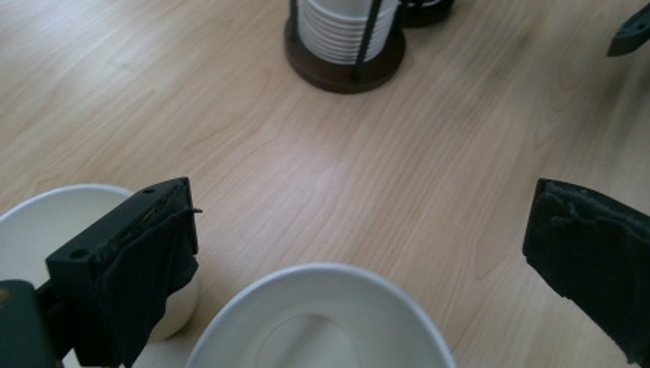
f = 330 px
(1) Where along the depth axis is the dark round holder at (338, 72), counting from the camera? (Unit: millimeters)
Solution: 272
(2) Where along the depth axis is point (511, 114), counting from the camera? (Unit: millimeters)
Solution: 285
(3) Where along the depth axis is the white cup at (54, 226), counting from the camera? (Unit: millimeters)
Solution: 140
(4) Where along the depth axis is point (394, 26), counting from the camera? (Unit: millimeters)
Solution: 288
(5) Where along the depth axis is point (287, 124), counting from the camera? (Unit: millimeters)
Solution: 263
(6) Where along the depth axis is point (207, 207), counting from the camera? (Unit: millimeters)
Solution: 230
